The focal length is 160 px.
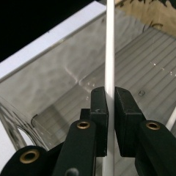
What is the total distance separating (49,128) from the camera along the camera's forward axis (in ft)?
0.644

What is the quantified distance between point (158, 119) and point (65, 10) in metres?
0.318

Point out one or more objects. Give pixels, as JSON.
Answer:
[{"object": "white chopstick", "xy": [109, 47]}]

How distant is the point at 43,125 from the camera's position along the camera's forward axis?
20.0cm

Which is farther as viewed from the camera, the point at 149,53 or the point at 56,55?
the point at 149,53

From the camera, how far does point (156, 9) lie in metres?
0.244

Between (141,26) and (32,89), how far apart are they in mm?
189

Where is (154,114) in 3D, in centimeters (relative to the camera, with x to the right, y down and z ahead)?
(7.7, 3.1, 18.1)

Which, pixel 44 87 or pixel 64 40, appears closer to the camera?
pixel 64 40

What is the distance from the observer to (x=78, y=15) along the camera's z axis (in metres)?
0.317

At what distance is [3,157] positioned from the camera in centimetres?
18.8

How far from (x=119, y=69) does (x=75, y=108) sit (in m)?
0.082

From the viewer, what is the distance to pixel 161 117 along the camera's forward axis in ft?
0.582

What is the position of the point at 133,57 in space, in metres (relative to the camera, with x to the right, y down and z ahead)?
(0.067, -0.045, 0.232)

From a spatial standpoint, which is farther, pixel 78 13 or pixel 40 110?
pixel 78 13

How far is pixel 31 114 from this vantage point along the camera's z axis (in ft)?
0.659

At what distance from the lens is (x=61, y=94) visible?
21.5 cm

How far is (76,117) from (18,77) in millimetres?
82
